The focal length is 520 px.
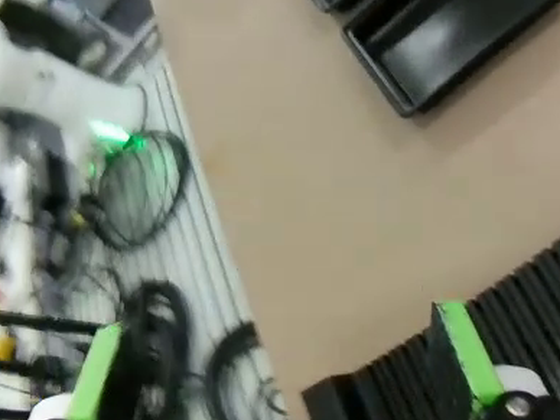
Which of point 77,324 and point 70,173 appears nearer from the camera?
point 77,324

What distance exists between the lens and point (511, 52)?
1.297 ft

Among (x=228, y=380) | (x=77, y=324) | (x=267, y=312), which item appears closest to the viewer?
(x=267, y=312)

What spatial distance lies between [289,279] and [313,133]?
14.6cm

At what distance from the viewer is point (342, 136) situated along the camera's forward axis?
1.607 ft

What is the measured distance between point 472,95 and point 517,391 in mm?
361

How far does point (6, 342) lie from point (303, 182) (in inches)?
31.17

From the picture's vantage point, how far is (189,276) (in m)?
0.81

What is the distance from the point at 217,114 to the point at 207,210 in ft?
0.74

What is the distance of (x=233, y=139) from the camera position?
1.944 feet

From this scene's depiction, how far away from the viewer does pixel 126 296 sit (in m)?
0.88

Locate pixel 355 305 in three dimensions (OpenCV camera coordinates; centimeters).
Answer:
(6.3, 8.0, 43.0)

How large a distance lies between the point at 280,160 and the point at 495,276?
254 mm

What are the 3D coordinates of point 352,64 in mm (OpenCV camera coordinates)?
(72, -146, 506)

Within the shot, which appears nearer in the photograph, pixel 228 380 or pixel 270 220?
pixel 270 220

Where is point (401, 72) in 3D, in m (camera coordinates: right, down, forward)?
(0.112, -0.126, 0.461)

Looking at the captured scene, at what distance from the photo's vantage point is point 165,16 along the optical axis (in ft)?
2.60

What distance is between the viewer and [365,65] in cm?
45.4

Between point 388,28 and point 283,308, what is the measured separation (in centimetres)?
28.8

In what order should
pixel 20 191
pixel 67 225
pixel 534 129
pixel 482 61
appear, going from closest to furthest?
pixel 534 129 < pixel 482 61 < pixel 67 225 < pixel 20 191

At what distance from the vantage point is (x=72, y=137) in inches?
37.95

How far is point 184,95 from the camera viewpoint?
68.4 centimetres

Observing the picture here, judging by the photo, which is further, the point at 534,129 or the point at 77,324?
the point at 77,324
